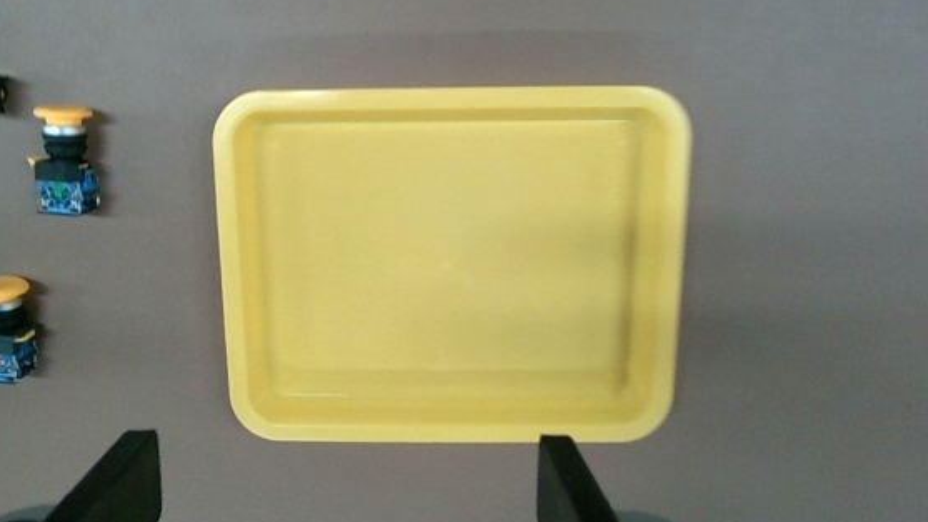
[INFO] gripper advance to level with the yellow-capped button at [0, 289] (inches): 13
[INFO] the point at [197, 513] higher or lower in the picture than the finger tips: lower
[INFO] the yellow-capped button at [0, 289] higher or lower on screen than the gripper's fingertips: higher
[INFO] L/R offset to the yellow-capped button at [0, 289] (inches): left 11
